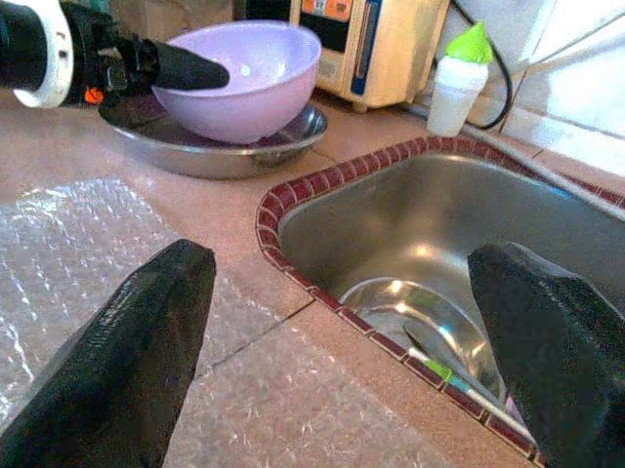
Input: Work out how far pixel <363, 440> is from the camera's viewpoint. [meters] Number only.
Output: 0.141
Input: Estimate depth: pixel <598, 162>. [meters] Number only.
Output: 0.440
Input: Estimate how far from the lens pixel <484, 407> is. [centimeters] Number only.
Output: 16.3
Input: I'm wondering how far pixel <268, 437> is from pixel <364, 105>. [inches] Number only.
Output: 15.3
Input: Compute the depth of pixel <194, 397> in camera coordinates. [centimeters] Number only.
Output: 14.6
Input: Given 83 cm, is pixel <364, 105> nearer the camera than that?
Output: yes
